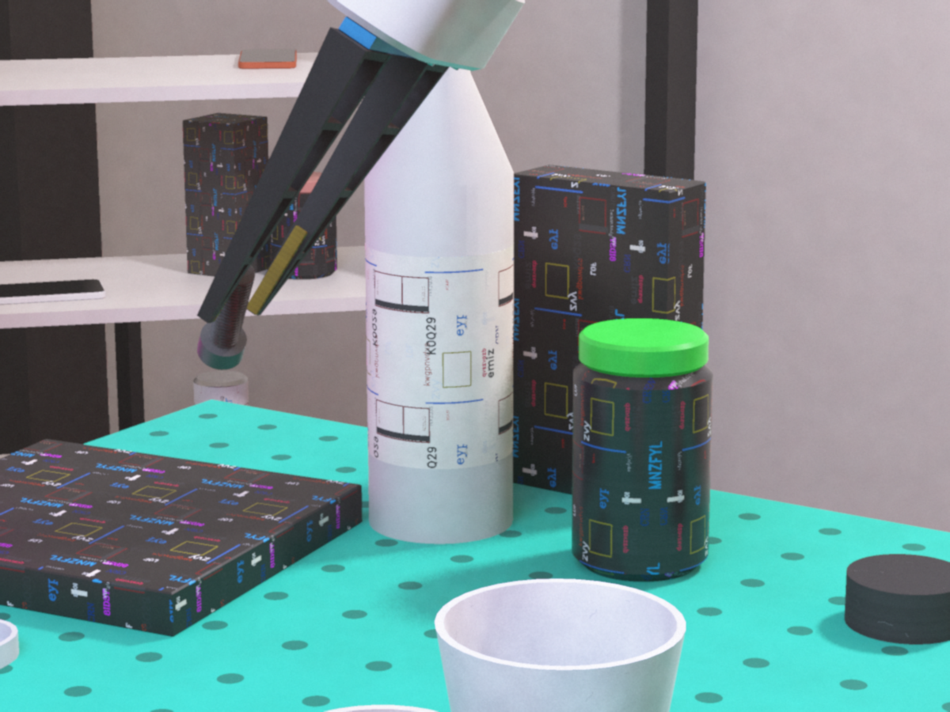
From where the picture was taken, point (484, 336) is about 43.9 in away.
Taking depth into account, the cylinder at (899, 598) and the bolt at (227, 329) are 13.3 in apart.
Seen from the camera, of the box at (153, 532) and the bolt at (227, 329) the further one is the box.
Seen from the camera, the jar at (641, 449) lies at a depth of 41.6 in.
